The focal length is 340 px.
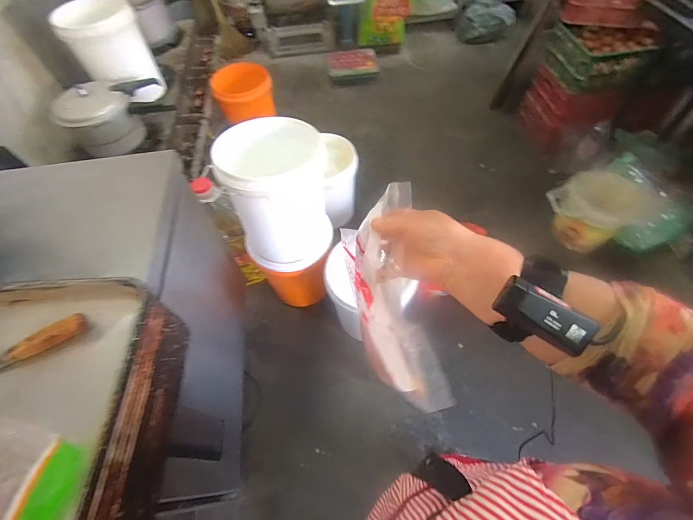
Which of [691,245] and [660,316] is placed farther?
[691,245]

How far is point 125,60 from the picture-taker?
1.526m

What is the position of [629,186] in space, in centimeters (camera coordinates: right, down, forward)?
(120.6, -31.4, 144.3)

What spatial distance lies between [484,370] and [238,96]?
5.617 feet

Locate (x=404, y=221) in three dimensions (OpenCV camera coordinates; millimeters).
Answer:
(59, -40, 347)

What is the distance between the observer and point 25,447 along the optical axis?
34.9 cm

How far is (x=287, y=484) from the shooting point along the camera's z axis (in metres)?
1.148

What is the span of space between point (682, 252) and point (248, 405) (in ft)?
6.343

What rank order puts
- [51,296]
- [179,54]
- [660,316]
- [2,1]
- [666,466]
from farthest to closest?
[179,54] > [2,1] > [51,296] > [660,316] > [666,466]

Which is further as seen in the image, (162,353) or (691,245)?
(691,245)

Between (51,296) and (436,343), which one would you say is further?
(436,343)

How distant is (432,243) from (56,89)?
2049 mm

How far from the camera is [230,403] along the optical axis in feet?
3.392

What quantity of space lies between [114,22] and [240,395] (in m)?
1.628

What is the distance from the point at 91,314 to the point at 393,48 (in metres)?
2.603

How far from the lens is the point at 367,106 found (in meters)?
2.400

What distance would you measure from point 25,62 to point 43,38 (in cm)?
17.9

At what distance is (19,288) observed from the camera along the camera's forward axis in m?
0.453

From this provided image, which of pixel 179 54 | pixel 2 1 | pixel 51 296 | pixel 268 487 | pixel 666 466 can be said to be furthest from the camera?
pixel 179 54

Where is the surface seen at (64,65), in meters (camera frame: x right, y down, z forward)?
(-1.369, -0.948, 1.650)

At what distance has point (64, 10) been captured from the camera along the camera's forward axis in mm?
1342

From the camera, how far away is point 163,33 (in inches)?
73.75

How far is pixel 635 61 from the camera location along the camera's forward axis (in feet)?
4.978
